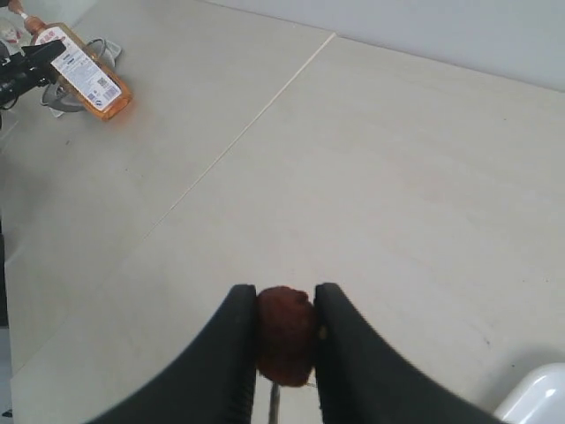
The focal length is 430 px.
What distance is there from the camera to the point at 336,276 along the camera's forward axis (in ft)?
1.43

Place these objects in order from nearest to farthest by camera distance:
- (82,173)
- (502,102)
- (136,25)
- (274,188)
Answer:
(502,102) → (274,188) → (82,173) → (136,25)

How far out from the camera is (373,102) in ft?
1.79

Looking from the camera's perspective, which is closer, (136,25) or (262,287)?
(262,287)

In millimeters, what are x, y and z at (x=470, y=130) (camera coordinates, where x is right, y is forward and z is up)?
(193, 446, 66)

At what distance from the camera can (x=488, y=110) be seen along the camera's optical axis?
44.7 cm

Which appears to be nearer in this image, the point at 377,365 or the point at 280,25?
the point at 377,365

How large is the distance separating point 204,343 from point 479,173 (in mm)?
388

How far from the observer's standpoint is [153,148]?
2.615 feet

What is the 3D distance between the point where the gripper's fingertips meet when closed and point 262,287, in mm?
365

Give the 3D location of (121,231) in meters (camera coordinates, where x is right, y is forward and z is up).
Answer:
(-0.255, 0.701, -0.059)

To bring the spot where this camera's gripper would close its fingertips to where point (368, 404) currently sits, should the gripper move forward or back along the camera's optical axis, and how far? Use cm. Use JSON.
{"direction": "back", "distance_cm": 5.5}

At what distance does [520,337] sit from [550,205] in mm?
114

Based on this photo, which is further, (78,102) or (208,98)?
(78,102)

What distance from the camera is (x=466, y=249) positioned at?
379 millimetres

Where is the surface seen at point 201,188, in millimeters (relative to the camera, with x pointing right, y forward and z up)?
(-117, 645, 10)

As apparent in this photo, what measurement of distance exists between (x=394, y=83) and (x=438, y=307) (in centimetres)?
29.5

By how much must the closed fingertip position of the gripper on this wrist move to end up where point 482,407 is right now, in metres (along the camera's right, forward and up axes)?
(0.141, 0.191, -0.117)

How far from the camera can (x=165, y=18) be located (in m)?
1.16

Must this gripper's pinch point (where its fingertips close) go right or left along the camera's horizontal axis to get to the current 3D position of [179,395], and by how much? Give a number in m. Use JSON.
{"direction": "left", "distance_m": 0.017}

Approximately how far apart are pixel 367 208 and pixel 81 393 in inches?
16.51

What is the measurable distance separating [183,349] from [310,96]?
0.37 meters

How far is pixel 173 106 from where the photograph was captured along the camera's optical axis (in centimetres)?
84.7

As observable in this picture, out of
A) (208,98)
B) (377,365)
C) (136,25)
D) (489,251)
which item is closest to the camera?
(377,365)

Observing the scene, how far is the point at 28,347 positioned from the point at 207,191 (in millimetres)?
362

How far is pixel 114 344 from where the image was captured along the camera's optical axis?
56.0 cm

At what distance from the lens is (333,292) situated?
0.11 meters
